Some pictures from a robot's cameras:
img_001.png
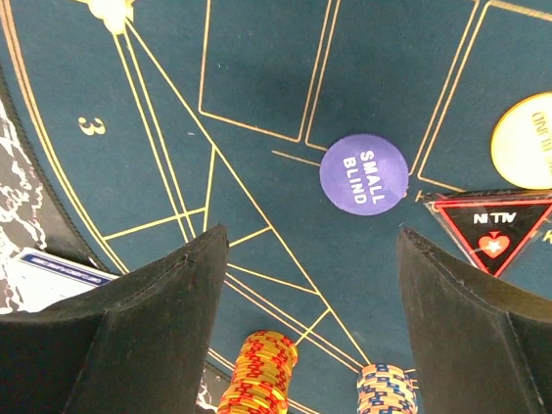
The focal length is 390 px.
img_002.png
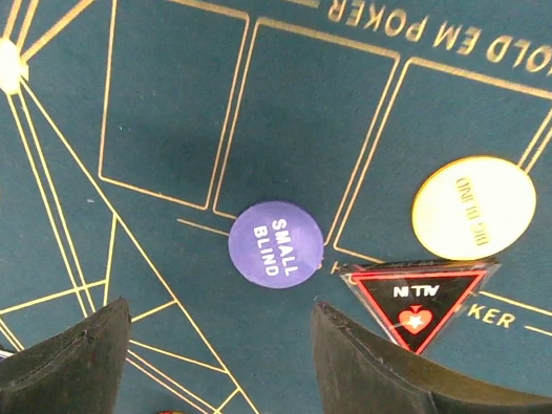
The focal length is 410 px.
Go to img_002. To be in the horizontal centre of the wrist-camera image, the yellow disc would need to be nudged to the left.
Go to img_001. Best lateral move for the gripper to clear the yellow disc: left.
